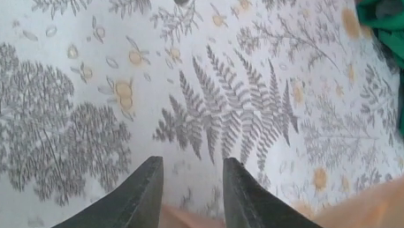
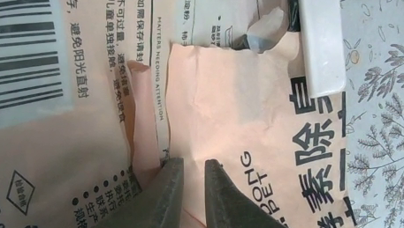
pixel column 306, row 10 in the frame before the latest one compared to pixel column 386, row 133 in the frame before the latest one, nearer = pixel column 306, row 10 in the frame before the latest one
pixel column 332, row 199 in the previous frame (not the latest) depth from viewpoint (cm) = 36.0
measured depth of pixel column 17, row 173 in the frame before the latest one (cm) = 18.3
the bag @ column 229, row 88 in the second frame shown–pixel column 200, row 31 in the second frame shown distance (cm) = 2.7
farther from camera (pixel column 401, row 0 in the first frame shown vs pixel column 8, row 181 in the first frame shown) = pixel column 401, row 0 in the first frame shown
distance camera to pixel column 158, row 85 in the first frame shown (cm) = 25.0
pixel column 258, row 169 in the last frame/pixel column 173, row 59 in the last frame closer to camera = pixel column 173, row 59 in the last frame
